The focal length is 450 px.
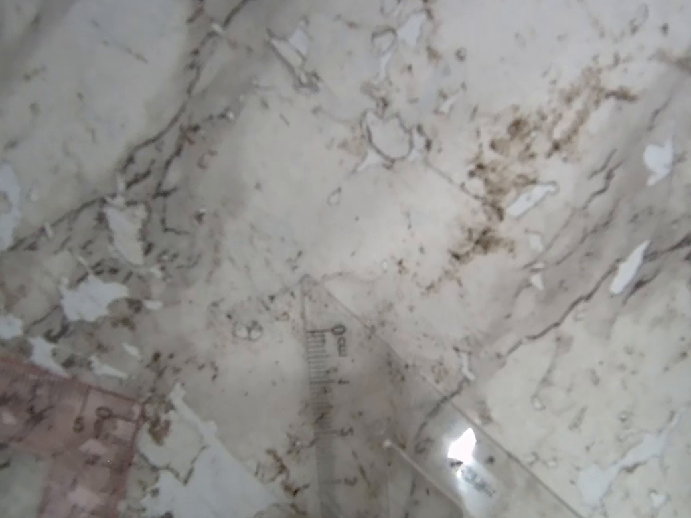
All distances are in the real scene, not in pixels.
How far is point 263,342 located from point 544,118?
74 mm

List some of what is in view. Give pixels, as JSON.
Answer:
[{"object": "clear triangular ruler", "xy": [412, 446]}]

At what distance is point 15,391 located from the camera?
9.5 cm

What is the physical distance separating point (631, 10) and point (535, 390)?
0.255ft

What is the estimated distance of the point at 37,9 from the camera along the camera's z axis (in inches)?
3.67

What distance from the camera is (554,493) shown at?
9.7 cm

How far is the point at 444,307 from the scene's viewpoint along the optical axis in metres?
0.096

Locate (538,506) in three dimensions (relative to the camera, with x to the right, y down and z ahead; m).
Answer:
(0.044, 0.053, 0.097)

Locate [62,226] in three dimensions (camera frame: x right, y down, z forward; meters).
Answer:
(-0.058, -0.006, 0.094)

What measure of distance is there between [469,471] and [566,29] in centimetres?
9.1

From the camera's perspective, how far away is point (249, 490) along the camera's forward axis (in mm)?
96

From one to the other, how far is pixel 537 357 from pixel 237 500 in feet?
0.237

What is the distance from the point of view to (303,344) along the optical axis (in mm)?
96

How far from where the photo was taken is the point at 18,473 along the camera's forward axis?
9.5 centimetres

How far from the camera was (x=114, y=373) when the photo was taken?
95 mm
